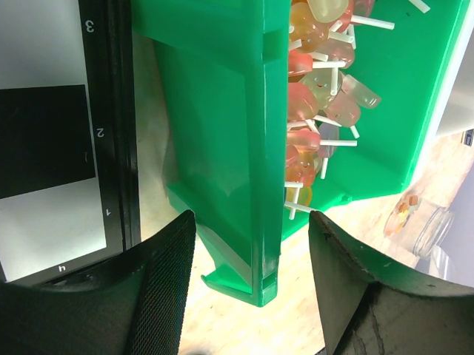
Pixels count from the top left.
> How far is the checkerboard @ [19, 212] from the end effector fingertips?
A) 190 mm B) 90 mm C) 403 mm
B
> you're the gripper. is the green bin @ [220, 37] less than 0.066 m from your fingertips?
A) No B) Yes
A
